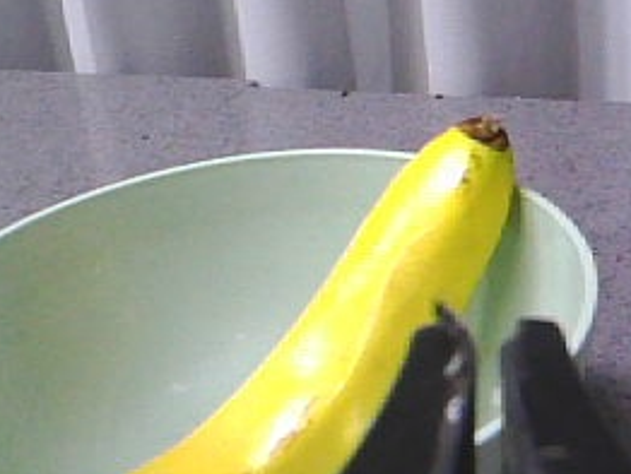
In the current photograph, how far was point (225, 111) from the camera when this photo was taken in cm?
75.1

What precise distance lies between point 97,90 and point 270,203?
421 millimetres

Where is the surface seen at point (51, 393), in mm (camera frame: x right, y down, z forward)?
(-81, 48, 396)

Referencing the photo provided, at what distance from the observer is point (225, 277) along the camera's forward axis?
17.02 inches

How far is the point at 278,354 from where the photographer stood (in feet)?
1.22

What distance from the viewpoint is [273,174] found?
16.76 inches

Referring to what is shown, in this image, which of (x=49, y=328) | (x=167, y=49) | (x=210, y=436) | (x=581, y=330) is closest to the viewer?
(x=581, y=330)

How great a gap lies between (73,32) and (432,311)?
560mm

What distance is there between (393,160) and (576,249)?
9.6cm

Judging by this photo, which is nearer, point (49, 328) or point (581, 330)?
point (581, 330)

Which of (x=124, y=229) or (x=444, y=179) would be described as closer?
(x=444, y=179)

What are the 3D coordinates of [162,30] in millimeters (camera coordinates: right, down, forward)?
(-107, -145, 837)

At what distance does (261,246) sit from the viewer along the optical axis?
43.2 cm

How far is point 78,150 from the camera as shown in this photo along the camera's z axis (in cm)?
71.9

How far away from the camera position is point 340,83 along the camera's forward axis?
799 mm

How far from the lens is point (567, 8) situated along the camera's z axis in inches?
28.05

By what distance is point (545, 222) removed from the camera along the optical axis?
0.36 m

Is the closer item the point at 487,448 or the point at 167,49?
the point at 487,448

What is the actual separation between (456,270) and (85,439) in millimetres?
129

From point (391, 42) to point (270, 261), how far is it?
375 millimetres

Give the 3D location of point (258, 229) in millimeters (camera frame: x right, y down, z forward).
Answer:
(-20, -3, 431)

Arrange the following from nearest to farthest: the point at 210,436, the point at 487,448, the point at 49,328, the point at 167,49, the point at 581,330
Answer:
the point at 487,448 < the point at 581,330 < the point at 210,436 < the point at 49,328 < the point at 167,49
